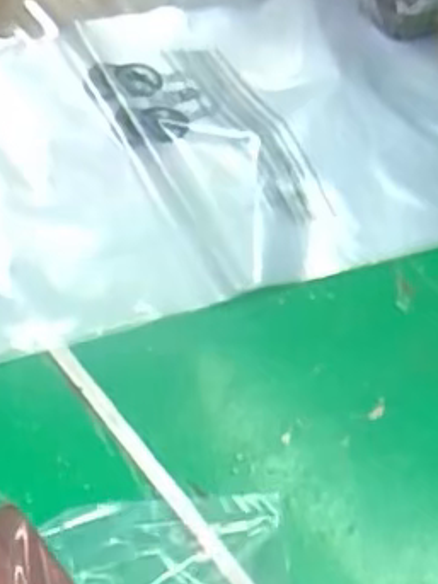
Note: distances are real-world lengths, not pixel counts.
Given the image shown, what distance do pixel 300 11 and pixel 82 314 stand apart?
0.303m

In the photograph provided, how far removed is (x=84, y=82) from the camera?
0.640 meters

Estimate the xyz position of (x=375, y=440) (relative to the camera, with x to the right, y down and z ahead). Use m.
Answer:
(0.080, 0.076, 0.504)

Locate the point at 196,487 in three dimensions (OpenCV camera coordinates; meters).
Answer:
(-0.011, 0.094, 0.464)

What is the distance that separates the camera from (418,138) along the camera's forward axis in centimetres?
64.9

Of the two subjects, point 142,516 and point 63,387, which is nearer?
point 142,516

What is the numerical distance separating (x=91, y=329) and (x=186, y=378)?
6.1 cm

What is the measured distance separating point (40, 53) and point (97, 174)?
11.3 cm

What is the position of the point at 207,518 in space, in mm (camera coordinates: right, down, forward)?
(-6, 107, 457)

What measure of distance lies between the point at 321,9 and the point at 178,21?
0.335ft

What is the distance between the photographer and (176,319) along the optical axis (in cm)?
53.1

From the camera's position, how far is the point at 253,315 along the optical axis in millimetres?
542

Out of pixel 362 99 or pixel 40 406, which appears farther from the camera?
pixel 362 99

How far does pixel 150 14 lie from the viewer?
0.700 metres

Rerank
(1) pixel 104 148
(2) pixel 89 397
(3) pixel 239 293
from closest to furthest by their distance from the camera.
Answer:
(2) pixel 89 397, (3) pixel 239 293, (1) pixel 104 148

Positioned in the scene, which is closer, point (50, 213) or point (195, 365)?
point (195, 365)

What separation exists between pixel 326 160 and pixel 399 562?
26.3cm

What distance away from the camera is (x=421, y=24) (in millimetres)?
723

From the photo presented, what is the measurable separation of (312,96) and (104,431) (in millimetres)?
287

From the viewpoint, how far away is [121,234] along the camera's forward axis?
56.4 centimetres

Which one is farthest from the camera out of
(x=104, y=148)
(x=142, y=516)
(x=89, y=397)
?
(x=104, y=148)

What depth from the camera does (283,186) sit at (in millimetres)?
594

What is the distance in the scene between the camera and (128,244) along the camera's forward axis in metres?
0.560
